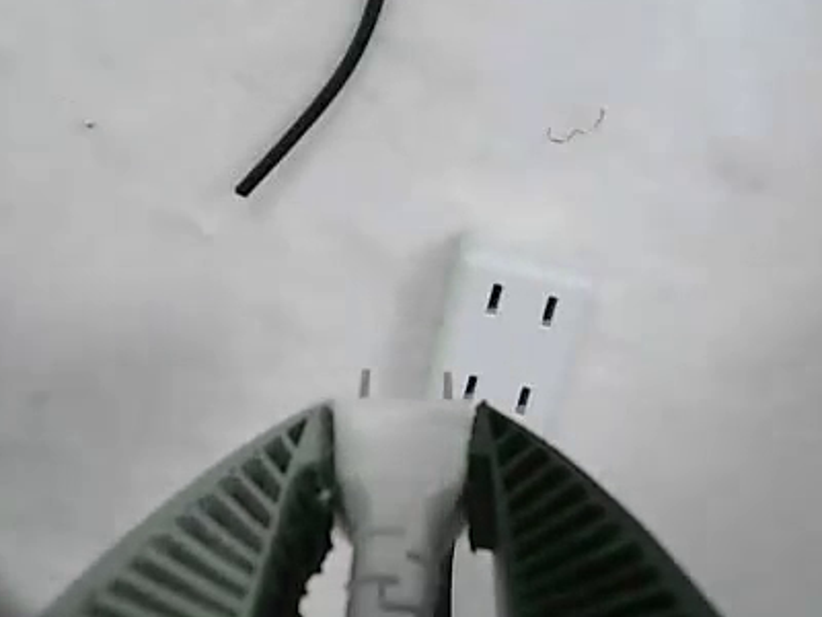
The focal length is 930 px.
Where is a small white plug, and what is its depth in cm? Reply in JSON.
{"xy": [399, 451], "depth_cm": 12.9}
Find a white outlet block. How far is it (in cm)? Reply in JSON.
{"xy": [518, 313], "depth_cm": 21.5}
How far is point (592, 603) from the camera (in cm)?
9.4
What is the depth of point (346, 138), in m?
0.200
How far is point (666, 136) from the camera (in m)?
0.199
